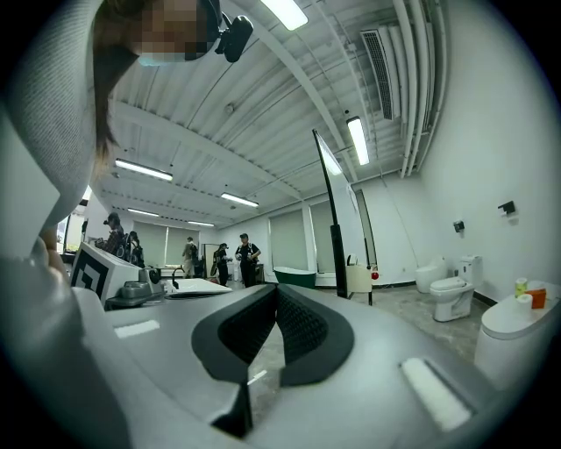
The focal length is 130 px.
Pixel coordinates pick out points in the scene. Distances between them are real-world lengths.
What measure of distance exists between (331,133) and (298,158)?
0.740 m

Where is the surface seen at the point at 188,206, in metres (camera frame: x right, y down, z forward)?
(-3.041, -0.450, 3.907)

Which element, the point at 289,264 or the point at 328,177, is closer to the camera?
the point at 328,177

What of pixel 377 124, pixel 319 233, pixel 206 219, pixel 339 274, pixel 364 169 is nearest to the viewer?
pixel 339 274

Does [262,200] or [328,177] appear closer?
[328,177]

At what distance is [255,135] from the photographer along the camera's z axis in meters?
1.745

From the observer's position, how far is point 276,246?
14.284 ft

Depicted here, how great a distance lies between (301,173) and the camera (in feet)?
9.171

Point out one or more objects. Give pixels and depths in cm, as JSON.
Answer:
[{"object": "whiteboard", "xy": [329, 171], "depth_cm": 59.4}]

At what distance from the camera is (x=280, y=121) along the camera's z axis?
1542 mm

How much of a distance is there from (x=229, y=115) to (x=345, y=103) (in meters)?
1.480

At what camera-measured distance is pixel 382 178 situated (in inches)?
102.57

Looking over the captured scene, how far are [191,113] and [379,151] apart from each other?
315.5 cm

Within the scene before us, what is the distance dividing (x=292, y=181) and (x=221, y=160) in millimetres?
1659

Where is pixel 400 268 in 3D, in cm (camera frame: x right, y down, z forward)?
(244.8, 99.6, 206.9)

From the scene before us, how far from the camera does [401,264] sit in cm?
207.6

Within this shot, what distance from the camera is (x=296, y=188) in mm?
3494

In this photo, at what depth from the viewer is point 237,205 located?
416.8 centimetres
